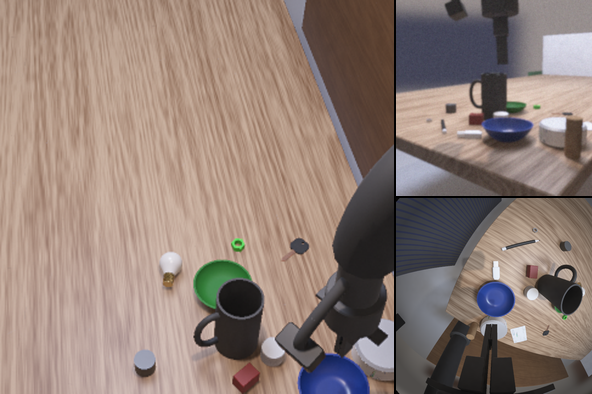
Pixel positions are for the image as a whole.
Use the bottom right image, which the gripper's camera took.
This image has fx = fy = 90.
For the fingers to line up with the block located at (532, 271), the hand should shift 9 cm right.
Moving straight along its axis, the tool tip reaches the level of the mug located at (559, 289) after 4 cm.
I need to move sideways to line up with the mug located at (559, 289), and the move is 12 cm right.
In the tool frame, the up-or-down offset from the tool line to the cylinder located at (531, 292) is 2 cm up.
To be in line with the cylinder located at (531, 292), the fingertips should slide 9 cm right.
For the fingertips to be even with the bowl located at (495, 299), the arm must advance 14 cm.
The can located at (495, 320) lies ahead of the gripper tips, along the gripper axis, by 11 cm.
